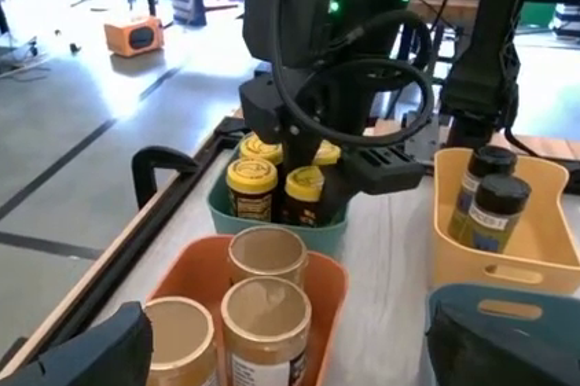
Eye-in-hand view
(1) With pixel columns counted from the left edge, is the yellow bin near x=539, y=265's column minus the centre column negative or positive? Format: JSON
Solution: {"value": "positive"}
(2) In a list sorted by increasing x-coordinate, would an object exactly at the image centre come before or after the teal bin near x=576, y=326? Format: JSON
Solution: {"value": "before"}
